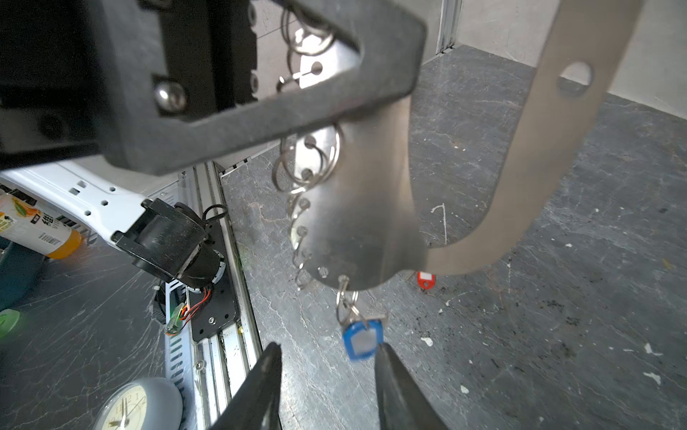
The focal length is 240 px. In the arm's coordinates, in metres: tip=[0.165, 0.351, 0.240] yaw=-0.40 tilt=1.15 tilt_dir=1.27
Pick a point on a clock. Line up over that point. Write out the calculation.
Clock: pixel (144, 406)
Spot straight below the gripper: (369, 396)
Offset right in the image: about -0.245 m
Offset up in the image: about -0.006 m
Image right, in the arm's axes = (cos(yaw), sin(yaw)) = (cos(-0.40), sin(-0.40)) = (0.921, -0.389)
Image up, in the arm's axes = (-sin(yaw), cos(yaw)) = (0.389, 0.921)
Move = offset right * image right + offset up * image up = -0.245 * (0.921, -0.389) + (-0.006) * (0.389, 0.921) = (-0.228, 0.090) m
Goal = tip + move = (0.165, 0.351) + (-0.228, 0.090) = (-0.063, 0.441) m
Distance to move = sqrt((-0.228)^2 + 0.090^2) = 0.245 m
Lined up already (within 0.02 m)? 0.245 >= 0.02, so no
